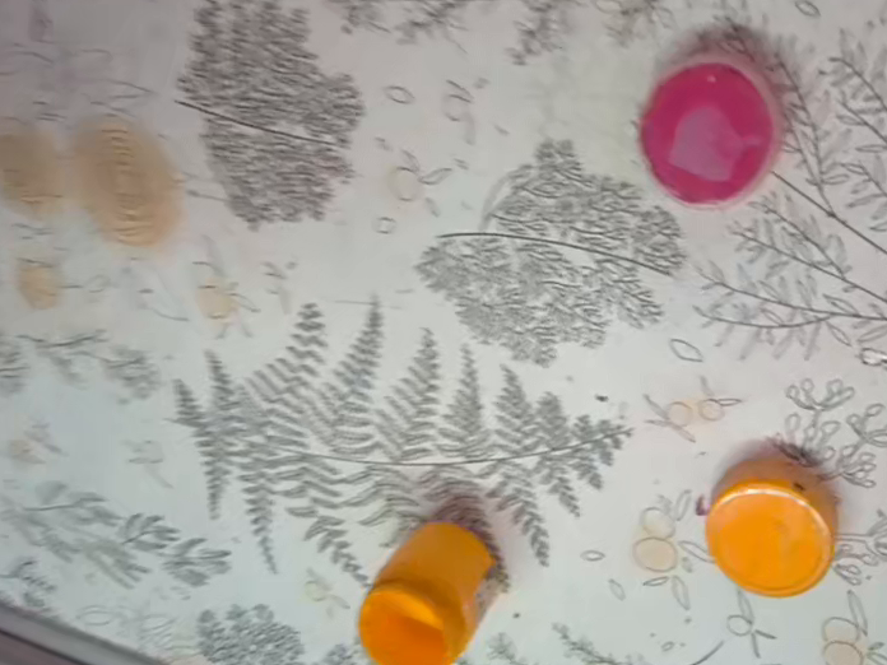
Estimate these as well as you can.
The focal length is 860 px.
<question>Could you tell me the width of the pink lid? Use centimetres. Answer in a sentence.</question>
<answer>I'd put it at 3.0 centimeters.</answer>
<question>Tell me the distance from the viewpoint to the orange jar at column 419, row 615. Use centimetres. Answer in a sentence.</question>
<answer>Its depth is about 24.2 centimeters.</answer>
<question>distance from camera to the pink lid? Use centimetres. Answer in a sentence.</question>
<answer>It's about 19.8 centimeters away.</answer>
